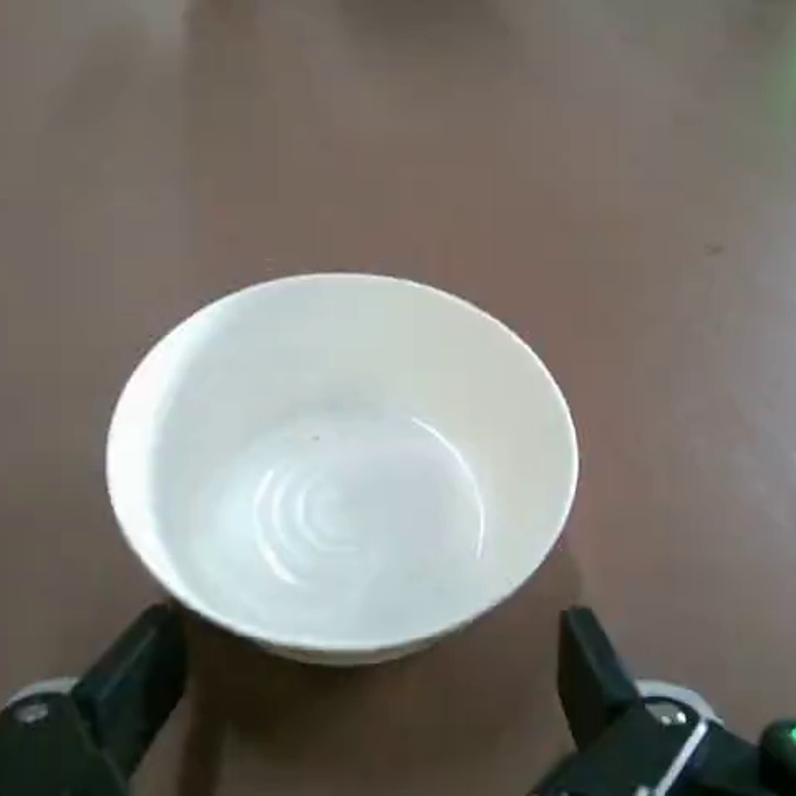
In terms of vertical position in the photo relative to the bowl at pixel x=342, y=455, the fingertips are further down.
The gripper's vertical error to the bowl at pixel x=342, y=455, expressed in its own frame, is 0.031 m up.
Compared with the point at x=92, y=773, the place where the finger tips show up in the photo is higher.
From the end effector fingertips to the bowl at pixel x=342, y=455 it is 0.055 m.
